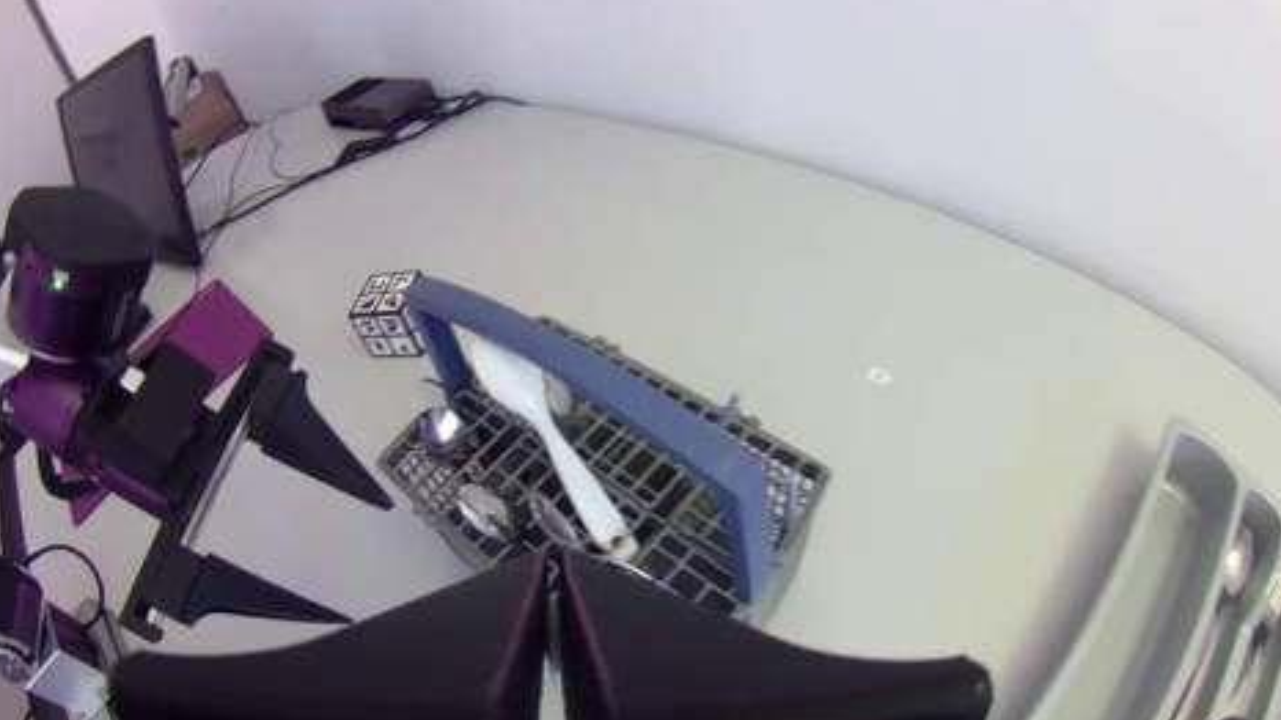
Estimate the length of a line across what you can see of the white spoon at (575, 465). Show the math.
Physical size ~ 12.3 cm
Opposite edges: (483, 338), (636, 549)
Apparent size = sqrt((636 - 483)**2 + (549 - 338)**2) = 261 px
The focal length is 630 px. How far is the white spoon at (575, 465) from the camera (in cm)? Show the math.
Distance = focal length * physical size / apparent size = 630 * 12.3 / 261 = 29.7 cm
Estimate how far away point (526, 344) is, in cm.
25.6
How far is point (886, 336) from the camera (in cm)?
48.6
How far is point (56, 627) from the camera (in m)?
0.369
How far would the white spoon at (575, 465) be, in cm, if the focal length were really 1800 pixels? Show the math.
Distance = focal length * physical size / apparent size = 1800 * 12.3 / 261 = 84.8 cm
